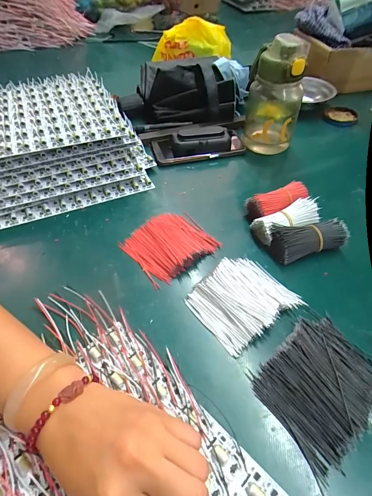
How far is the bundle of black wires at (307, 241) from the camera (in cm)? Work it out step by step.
Endpoints: (266, 248), (348, 237)
Physical size ≈ 10.6 cm
Size in pixels = sqrt((348 - 266)^2 + (248 - 237)^2) = 83 px
Focal length ≈ 300 px
Distance from the camera = focal length * physical size / size in pixels = 300 * 10.6 / 83 = 38.3 cm
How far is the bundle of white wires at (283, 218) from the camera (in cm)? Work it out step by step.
Endpoints: (253, 236), (318, 206)
Physical size ≈ 9.5 cm
Size in pixels = sqrt((318 - 253)^2 + (236 - 206)^2) = 72 px
Distance from the camera = focal length * physical size / size in pixels = 300 * 9.5 / 72 = 39.6 cm
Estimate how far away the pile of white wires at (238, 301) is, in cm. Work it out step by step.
Endpoints: (209, 332), (271, 276)
Physical size ≈ 9.3 cm
Size in pixels = sqrt((271 - 209)^2 + (332 - 276)^2) = 84 px
Distance from the camera = focal length * physical size / size in pixels = 300 * 9.3 / 84 = 33.2 cm
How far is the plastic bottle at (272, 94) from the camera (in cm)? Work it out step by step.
Endpoints: (287, 33), (264, 155)
Physical size ≈ 21.1 cm
Size in pixels = sqrt((287 - 264)^2 + (155 - 33)^2) = 124 px
Distance from the camera = focal length * physical size / size in pixels = 300 * 21.1 / 124 = 51.0 cm
